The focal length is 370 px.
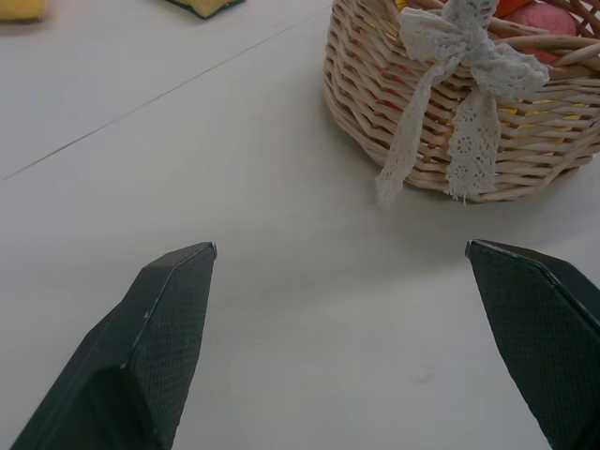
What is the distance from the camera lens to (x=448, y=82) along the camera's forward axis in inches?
7.10

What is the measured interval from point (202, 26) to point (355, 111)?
0.219 m

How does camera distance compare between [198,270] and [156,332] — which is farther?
[198,270]

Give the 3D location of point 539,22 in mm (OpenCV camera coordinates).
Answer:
(161, -138, 247)

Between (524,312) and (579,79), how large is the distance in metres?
0.151

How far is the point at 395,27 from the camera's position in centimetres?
18.4

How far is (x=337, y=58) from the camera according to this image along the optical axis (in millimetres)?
236

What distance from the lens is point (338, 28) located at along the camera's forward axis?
0.230 m

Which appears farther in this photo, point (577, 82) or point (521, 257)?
point (577, 82)

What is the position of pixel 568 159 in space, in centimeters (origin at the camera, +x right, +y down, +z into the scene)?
(15.5, -3.8, 21.2)

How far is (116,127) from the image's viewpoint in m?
0.258

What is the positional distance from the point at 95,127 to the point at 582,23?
0.359 meters

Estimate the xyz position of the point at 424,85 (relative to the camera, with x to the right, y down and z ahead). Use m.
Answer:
(0.058, -0.066, 0.173)

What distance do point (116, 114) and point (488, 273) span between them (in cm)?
26.8

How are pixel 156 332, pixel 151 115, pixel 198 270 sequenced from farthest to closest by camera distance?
1. pixel 151 115
2. pixel 198 270
3. pixel 156 332

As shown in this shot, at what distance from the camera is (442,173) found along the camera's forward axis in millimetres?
213

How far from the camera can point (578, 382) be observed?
0.205 feet

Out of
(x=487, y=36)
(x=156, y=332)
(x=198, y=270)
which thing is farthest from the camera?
(x=487, y=36)

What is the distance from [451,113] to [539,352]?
14.6cm

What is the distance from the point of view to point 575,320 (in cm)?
6.4

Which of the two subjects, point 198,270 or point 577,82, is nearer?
point 198,270

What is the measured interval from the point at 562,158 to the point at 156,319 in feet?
0.765

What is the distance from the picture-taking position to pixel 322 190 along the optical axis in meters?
0.236
